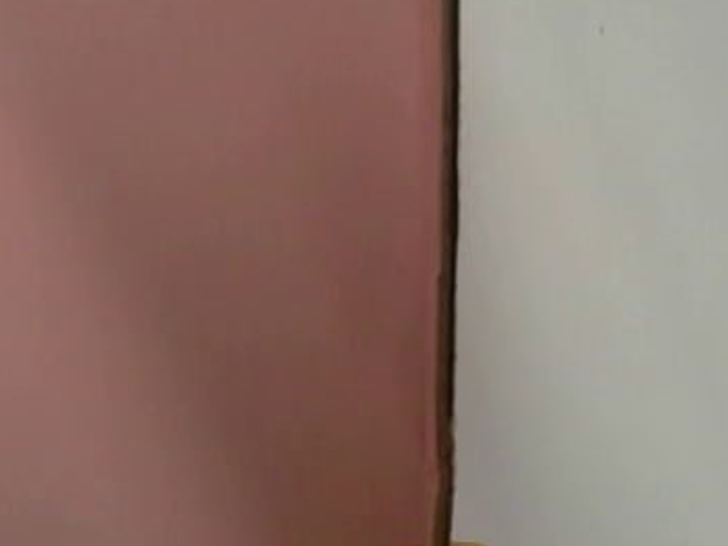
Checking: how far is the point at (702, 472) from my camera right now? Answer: ~11.7 inches.
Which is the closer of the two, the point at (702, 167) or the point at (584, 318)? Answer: The point at (584, 318).
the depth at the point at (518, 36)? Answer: ~11.9 inches.
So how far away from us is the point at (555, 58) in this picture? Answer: ~12.2 inches.
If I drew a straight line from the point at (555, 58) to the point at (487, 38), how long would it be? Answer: ~1.4 inches.
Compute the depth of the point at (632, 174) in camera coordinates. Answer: ~12.5 inches.
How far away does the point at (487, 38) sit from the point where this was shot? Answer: ~11.5 inches.
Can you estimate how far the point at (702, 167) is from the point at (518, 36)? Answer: ~4.4 inches.
